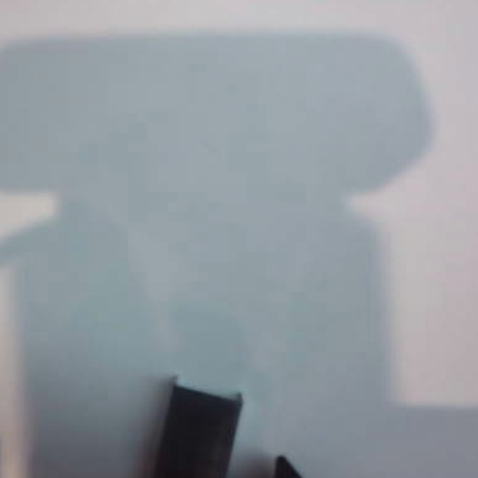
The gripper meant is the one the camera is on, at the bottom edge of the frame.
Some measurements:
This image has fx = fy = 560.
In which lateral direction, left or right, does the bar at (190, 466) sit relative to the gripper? Right
